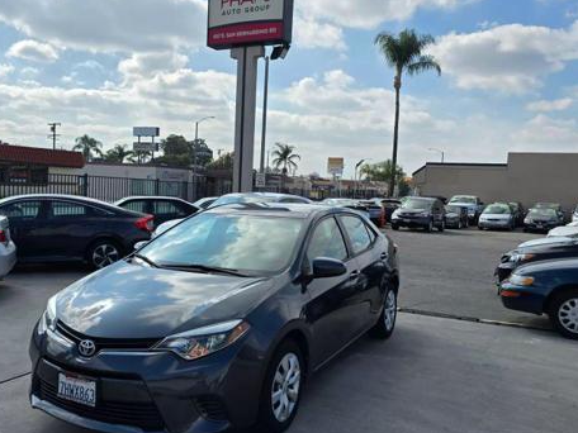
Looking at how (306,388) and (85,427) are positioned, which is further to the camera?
(306,388)

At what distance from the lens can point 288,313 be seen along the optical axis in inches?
149

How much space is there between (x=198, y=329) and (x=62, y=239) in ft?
24.2

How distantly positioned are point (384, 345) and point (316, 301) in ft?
7.38

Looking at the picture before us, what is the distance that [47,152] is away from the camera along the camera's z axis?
136 feet

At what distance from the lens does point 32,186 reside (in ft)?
61.3

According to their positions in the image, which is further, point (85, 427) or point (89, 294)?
point (89, 294)

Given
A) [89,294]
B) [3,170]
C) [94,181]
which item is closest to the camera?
[89,294]

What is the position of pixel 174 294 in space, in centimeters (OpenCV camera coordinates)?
(-77, 52, 365)

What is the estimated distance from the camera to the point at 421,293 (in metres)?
9.84

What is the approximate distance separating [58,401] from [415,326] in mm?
5031

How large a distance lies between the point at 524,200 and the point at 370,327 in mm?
45603

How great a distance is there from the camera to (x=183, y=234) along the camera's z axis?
497 cm

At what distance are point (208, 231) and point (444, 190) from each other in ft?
159

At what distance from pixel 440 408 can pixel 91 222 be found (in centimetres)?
744

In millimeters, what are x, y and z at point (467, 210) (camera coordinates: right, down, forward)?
(10840, -317, 34841)

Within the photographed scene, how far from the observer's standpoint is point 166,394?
305cm

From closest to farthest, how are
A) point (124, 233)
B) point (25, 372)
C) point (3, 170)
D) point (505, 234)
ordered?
point (25, 372) < point (124, 233) < point (3, 170) < point (505, 234)

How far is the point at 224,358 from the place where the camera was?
3.21 m

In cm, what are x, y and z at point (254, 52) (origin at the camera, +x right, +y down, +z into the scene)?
(-142, -655, 2239)

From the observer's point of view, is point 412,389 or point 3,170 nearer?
point 412,389

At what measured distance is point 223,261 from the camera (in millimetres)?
4315

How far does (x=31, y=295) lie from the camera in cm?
777
